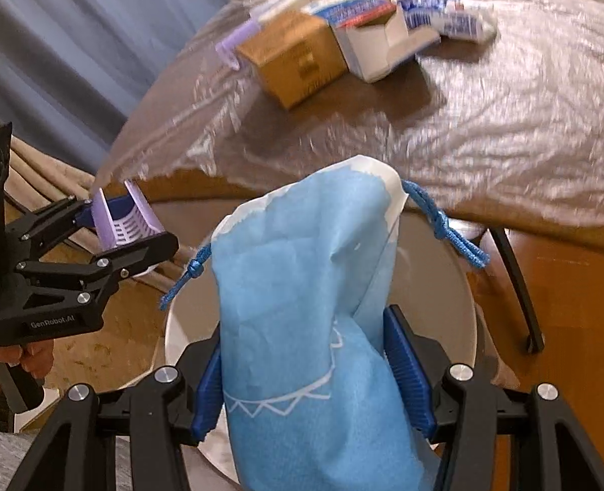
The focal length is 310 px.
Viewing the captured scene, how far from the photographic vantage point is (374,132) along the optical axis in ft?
0.531

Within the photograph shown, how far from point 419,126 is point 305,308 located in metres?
0.121

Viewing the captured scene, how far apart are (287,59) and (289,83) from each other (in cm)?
1.8

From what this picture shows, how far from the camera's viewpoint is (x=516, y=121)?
0.413ft

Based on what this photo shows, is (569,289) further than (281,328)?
Yes

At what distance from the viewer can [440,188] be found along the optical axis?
5.25 inches

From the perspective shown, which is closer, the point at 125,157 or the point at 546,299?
the point at 125,157

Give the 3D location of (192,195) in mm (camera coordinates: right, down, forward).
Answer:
(-80, -36, 216)

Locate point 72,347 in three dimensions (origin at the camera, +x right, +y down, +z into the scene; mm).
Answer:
(-856, 379, 892)

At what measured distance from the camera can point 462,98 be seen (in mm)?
145

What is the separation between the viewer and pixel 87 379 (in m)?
0.921

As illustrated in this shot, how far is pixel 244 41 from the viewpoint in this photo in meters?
0.195

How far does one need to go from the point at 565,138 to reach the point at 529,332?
0.854 m

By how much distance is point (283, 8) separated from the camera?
8.41 inches

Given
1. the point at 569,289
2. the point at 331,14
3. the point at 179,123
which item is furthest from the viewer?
the point at 569,289

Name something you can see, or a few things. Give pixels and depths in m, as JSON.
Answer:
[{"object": "blue drawstring bag", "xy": [309, 334], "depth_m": 0.080}]

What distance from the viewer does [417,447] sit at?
0.233 feet

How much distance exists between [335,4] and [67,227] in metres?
0.271
